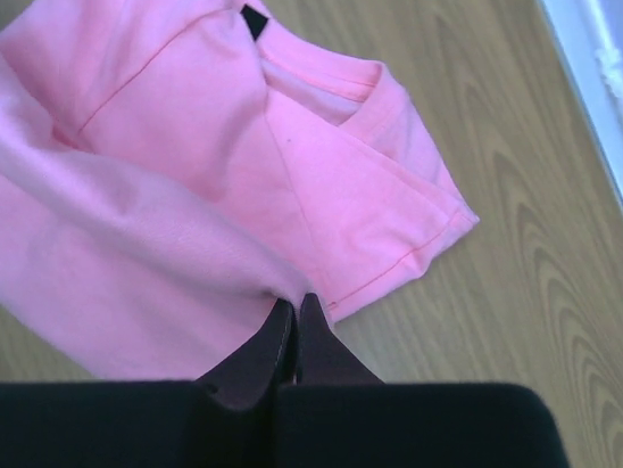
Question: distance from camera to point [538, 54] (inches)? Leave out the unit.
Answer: 11.1

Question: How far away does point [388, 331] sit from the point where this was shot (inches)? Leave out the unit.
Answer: 10.4

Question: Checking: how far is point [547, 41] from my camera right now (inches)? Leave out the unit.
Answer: 11.2

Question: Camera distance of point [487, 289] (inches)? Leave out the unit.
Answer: 10.7

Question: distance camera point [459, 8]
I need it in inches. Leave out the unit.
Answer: 11.0

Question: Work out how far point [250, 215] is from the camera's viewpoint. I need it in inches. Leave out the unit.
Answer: 9.8

